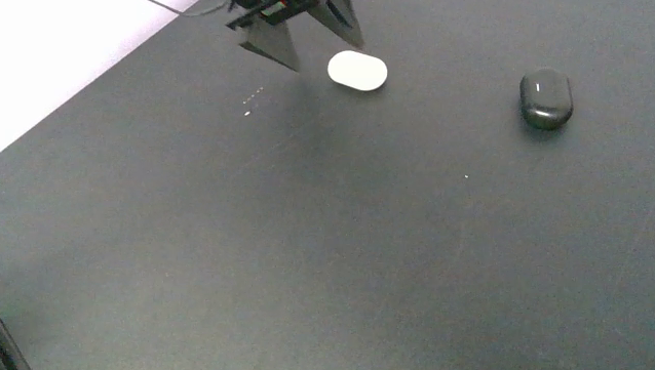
1. How far off is the spot at pixel (450,346) from the spot at pixel (298,326), in inches? Digits only.
4.2
2. Check: the spot at pixel (628,350) nearer than 5 inches to camera?
no
3. Has the spot at pixel (575,341) got more than 25 inches of space between it and the camera?
no
4. The spot at pixel (460,212) and the spot at pixel (354,365): which one is nearer to the camera?
spot at pixel (354,365)
